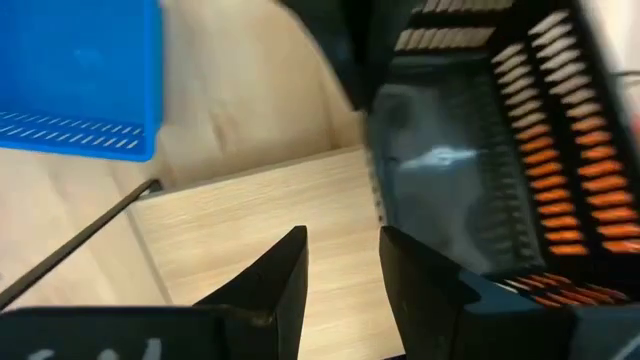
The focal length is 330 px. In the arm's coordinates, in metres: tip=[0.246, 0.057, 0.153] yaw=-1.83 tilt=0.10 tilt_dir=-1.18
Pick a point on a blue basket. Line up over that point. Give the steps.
Blue basket: at (81, 45)
Spot straight below the gripper: (320, 156)
Offset right in the image ≈ -0.167 m
Offset up in the image ≈ 0.076 m
Image right, in the arm's axes = (cos(yaw), sin(yaw)) = (cos(-1.83), sin(-1.83)) = (-0.256, -0.967)
Image up, in the arm's axes = (-sin(yaw), cos(yaw)) = (0.967, -0.256)
Move = offset right · image right + offset up · image up = -0.167 · (-0.256, -0.967) + 0.076 · (0.967, -0.256) = (0.116, 0.142) m
Target = tip + move = (0.246, 0.057) + (0.116, 0.142) = (0.362, 0.199) m
Length of the move = √(0.116² + 0.142²) = 0.183 m
Already lined up (within 0.02 m)? 0.183 ≥ 0.02, so no
